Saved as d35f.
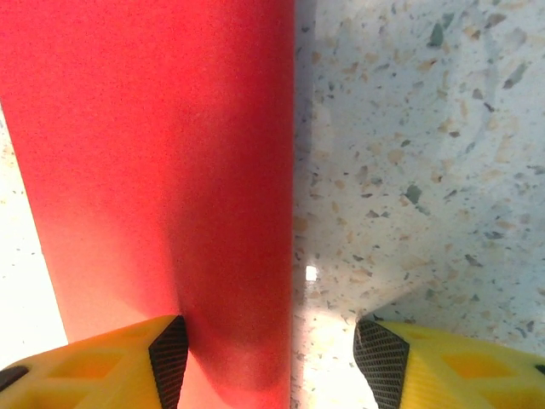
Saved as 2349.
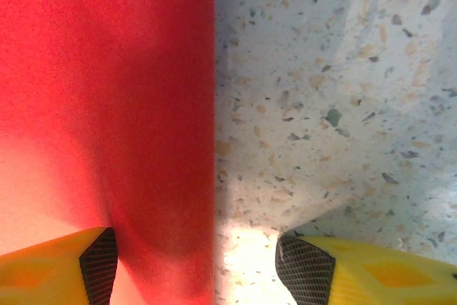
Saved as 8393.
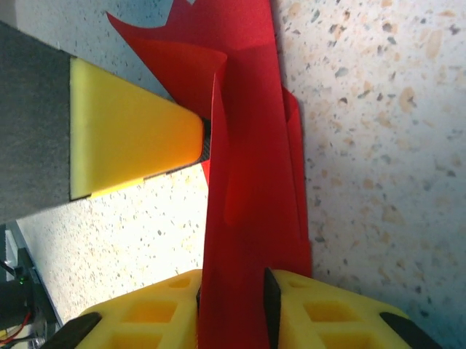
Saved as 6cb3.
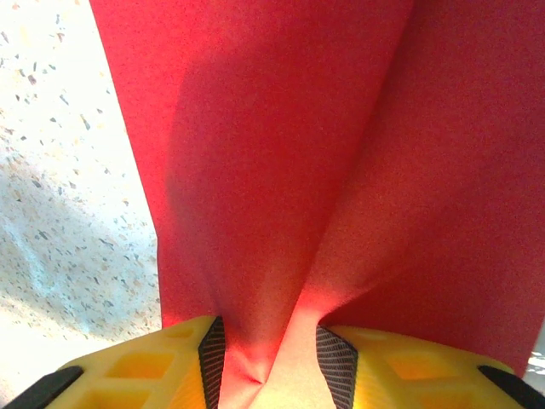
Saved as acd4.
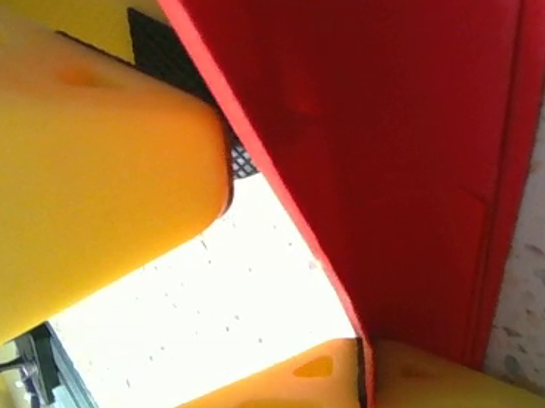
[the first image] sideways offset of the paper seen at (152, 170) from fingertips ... 3.2 cm left
